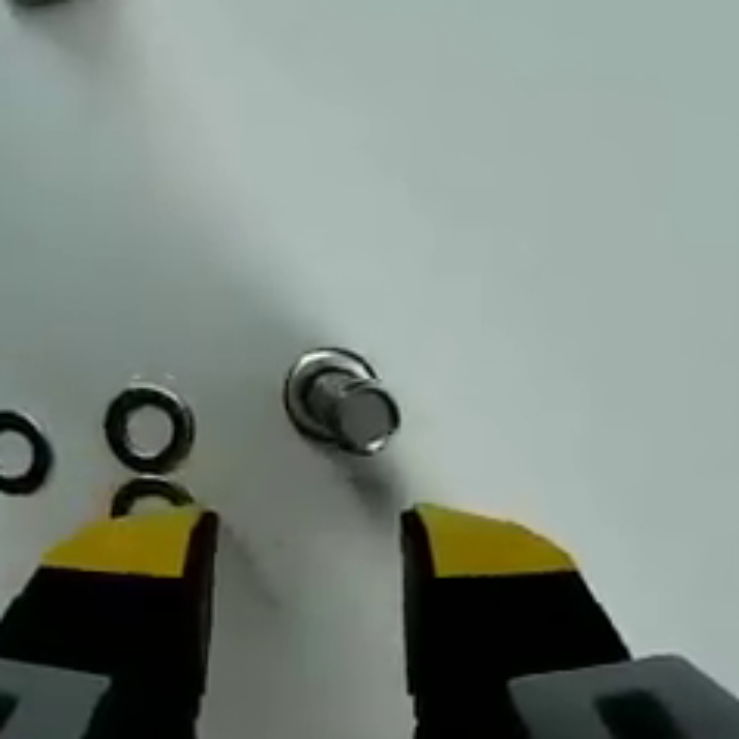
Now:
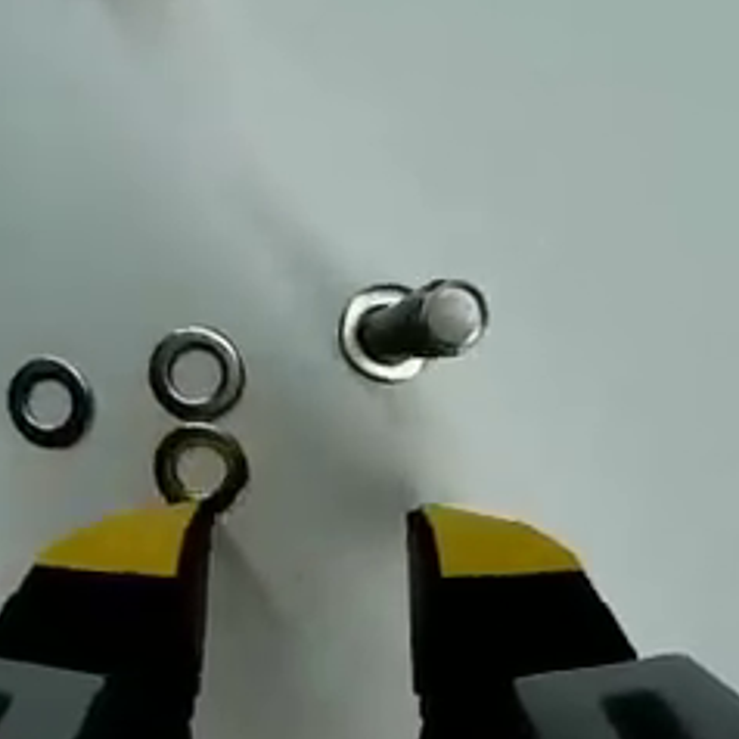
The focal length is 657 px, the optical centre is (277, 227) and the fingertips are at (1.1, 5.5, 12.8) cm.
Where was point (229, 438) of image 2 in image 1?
[181, 489]
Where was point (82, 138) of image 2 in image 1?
[41, 191]
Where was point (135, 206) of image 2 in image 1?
[92, 260]
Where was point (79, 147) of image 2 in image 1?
[38, 201]
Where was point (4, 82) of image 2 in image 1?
out of view
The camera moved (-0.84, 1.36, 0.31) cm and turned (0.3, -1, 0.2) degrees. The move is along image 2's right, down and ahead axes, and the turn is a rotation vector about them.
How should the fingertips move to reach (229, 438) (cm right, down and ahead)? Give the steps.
In image 1: (181, 489)
Lens distortion: too large to triangulate
Depth: about 13.0 cm
Right of the camera = (x - centre x) * depth / focal length = (229 - 277) * 13.0 / 657 = -0.9 cm
Down from the camera = (y - centre y) * depth / focal length = (438 - 227) * 13.0 / 657 = 4.2 cm
From the fingertips = (right, down, depth) - fingertips = (-0.9, 4.2, 13.0) - (1.1, 5.5, 12.8) = (-2.0, -1.3, 0.2) cm
Would the fingertips close on that exact spot? maybe
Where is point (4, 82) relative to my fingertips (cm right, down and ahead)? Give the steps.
In image 1: out of view, so can't triangulate
Depth: about 14.8 cm
Right of the camera: about -6.7 cm
Down from the camera: about -3.5 cm
From the fingertips = (right, down, depth) - fingertips = (-6.7, -3.5, 14.8) - (1.1, 5.5, 12.8) = (-7.8, -9.0, 2.0) cm
Would the fingertips close on that exact spot? no
